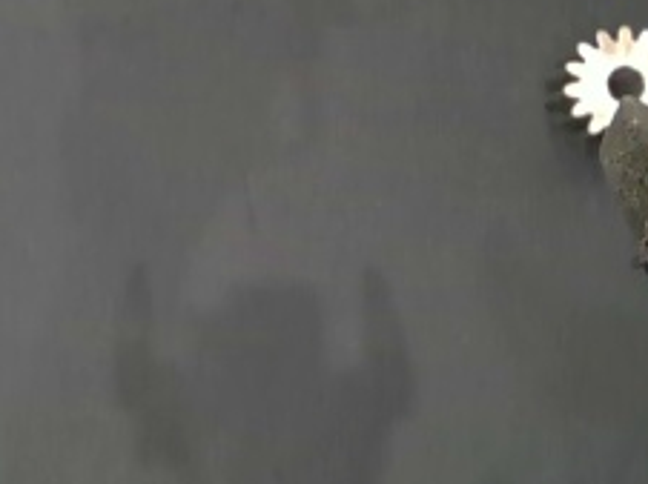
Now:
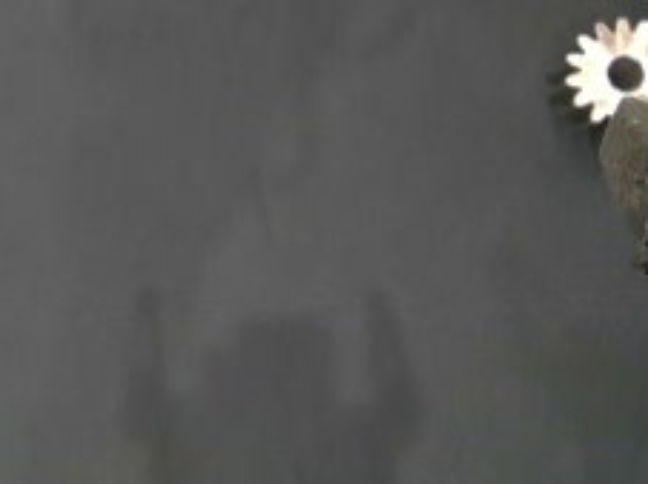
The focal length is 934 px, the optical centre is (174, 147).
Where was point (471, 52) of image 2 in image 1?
[469, 56]
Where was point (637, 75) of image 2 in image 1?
[638, 86]
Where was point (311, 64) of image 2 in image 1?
[304, 63]
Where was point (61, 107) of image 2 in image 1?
[47, 101]
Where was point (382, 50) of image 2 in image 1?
[378, 50]
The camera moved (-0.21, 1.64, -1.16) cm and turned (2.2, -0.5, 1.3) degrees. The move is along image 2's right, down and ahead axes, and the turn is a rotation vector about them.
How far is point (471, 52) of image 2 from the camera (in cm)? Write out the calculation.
Match in image 1: (469, 56)
Lens distortion: small
With the camera's turn undone = (469, 56) rotated by (-2.2, 0.5, -1.3) degrees = (475, 85)
Disparity in y = 85 - 52 = 33 px
Pixels from centre = 85 - 147 = -62 px
Depth = (focal length * move down - pixels from centre * move ahead) / disparity = (934 * 1.64 - (-62) * (-1.16)) / 33 = (1531.76 - 71.92) / 33 = 1459.84 / 33 = 44.2 cm
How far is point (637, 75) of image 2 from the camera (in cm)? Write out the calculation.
Match in image 1: (638, 86)
Lens distortion: small
With the camera's turn undone = (638, 86) rotated by (-2.2, 0.5, -1.3) degrees = (646, 111)
Disparity in y = 111 - 75 = 36 px
Pixels from centre = 111 - 147 = -36 px
Depth = (focal length * move down - pixels from centre * move ahead) / disparity = (934 * 1.64 - (-36) * (-1.16)) / 36 = (1531.76 - 41.76) / 36 = 1490 / 36 = 41.4 cm
